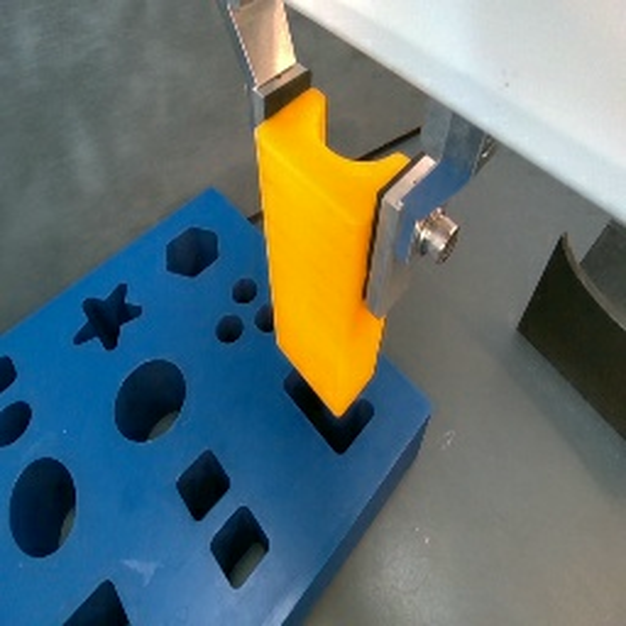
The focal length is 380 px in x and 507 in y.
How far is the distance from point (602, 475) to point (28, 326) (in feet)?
1.300

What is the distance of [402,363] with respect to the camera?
29.9cm

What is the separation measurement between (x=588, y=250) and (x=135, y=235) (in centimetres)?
41.2

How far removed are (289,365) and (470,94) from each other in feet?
0.594

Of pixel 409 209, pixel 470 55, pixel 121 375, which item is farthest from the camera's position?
pixel 121 375

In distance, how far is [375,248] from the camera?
11.2cm

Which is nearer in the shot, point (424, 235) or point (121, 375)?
point (424, 235)

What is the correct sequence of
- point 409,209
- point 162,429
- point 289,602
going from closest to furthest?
point 409,209 → point 289,602 → point 162,429

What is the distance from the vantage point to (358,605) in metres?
0.220

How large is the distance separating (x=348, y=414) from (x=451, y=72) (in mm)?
184

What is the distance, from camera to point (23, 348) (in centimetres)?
25.4

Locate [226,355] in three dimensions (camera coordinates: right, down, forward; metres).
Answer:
(-0.051, 0.019, 0.246)

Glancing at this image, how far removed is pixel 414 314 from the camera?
32.1 centimetres

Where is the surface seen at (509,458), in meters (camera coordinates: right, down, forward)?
(0.139, 0.073, 0.259)

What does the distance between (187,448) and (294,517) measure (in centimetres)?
6.8

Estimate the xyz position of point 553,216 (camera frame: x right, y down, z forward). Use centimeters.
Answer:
(24.5, -7.4, 37.5)

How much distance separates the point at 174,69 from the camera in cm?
34.3

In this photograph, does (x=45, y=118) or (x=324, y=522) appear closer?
(x=324, y=522)

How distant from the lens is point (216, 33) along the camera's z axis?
13.95 inches

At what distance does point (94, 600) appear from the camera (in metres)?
0.185

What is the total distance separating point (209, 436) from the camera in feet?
0.721

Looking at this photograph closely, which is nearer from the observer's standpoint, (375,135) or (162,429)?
(162,429)

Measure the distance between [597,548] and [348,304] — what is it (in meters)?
0.219
